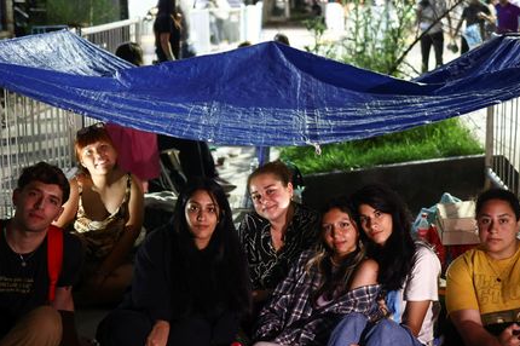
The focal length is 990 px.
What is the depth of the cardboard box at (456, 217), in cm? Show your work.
Edge pixels: (437, 216), (475, 216)
True size ≈ 23.1 cm
Apparent size = 475 - 437 = 38 px
Distance from the camera = focal length * true size / apparent size = 990 * 23.1 / 38 = 601.8 cm
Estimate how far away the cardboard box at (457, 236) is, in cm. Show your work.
Edge pixels: (440, 238), (478, 238)
True size ≈ 22.6 cm
Apparent size = 478 - 440 = 38 px
Distance from the camera = focal length * true size / apparent size = 990 * 22.6 / 38 = 588.8 cm
